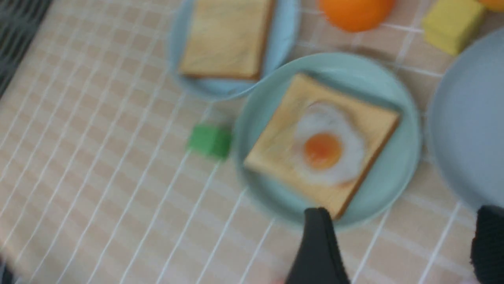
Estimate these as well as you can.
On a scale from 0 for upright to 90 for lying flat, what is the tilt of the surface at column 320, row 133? 84°.
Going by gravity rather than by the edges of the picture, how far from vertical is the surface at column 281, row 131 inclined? 89°.
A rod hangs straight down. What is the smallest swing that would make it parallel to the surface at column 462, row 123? 82°.
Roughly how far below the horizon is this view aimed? 59°.
